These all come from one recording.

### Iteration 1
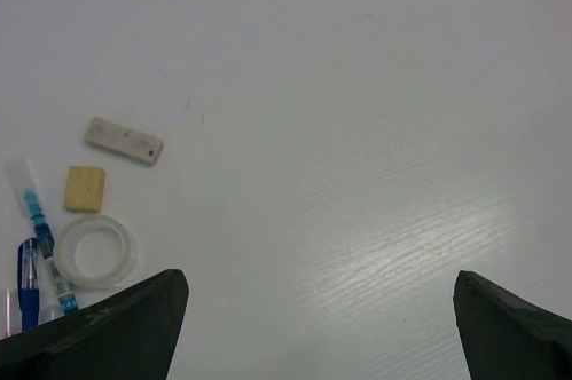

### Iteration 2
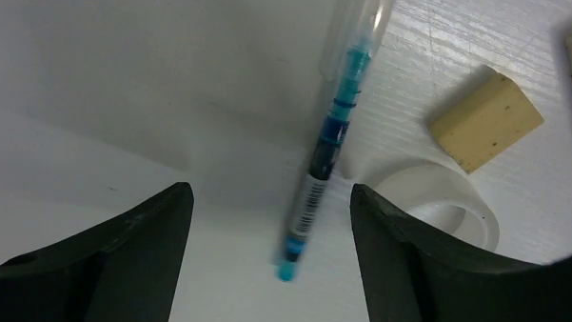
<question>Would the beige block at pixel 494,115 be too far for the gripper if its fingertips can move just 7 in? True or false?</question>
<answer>false</answer>
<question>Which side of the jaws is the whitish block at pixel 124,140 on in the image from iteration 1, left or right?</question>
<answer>left</answer>
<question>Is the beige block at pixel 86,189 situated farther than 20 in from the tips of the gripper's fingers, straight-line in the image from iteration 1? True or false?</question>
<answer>false</answer>
